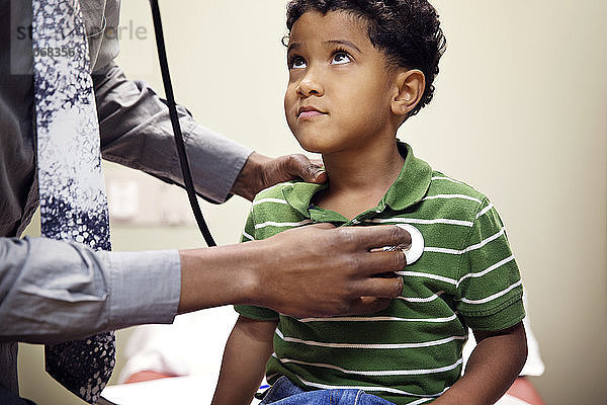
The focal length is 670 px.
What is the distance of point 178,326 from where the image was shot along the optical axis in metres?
2.15

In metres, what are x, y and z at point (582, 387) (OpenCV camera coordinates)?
(1.05, 0.70, 2.54)

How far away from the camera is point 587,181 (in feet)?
8.17

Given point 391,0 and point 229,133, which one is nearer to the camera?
point 391,0

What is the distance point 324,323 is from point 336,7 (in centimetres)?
44

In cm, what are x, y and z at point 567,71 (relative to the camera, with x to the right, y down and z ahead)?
(96, -48, 246)

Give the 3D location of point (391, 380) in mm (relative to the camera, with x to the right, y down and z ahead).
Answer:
(116, 235, 894)

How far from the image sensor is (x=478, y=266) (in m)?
0.91

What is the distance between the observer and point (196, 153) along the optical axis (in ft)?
4.17

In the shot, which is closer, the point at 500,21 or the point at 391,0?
the point at 391,0

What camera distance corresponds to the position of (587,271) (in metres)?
2.51

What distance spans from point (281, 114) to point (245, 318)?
149 centimetres

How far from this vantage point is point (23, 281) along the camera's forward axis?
2.28ft

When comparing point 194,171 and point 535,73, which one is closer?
point 194,171

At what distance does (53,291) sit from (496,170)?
2041 mm

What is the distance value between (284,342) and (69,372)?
299mm

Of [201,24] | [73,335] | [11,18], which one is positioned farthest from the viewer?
[201,24]

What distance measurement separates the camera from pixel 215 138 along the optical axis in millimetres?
1280

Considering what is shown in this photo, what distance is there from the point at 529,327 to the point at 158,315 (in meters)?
1.83

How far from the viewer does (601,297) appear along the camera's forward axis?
2.52m

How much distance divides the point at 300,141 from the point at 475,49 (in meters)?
1.71

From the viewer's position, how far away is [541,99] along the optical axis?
2.47 m

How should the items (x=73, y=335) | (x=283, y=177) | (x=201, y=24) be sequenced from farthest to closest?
(x=201, y=24)
(x=283, y=177)
(x=73, y=335)
